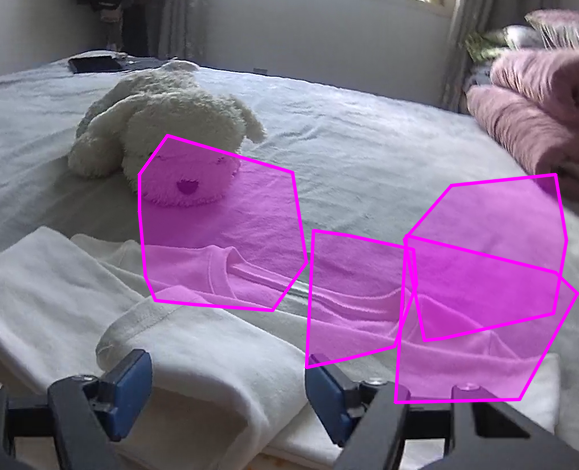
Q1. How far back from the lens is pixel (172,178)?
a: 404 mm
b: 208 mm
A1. a

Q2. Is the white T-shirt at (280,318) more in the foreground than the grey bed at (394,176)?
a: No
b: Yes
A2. b

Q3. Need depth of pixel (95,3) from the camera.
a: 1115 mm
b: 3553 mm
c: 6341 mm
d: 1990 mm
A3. d

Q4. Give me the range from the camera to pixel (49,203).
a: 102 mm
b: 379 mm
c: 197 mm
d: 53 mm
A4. b

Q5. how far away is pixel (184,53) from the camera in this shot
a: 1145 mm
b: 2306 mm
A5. b

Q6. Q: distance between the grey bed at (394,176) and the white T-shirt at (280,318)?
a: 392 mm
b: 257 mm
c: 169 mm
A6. a

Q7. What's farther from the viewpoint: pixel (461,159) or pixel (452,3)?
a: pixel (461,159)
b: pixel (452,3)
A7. b

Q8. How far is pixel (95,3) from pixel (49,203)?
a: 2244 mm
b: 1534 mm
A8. a

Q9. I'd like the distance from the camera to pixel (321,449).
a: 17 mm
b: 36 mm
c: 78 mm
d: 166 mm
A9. d

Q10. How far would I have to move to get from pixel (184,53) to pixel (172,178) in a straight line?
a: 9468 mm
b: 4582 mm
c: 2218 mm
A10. c

